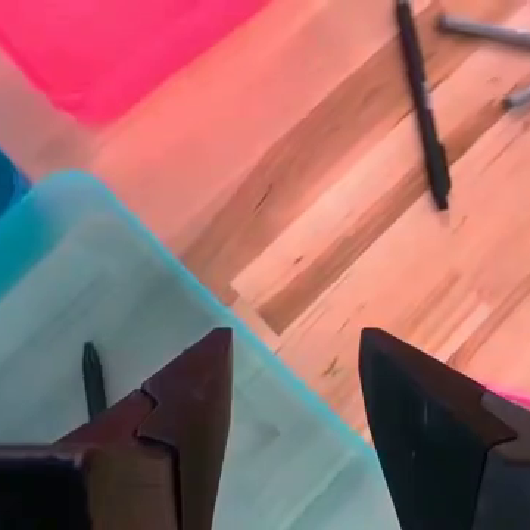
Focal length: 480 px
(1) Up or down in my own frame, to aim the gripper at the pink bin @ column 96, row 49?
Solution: up
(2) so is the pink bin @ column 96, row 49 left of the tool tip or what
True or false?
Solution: true
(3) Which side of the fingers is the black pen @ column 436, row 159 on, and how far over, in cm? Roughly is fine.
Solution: 10 to the right
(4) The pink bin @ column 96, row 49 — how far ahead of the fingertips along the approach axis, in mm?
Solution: 215
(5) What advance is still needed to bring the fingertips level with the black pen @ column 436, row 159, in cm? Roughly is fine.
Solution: 21
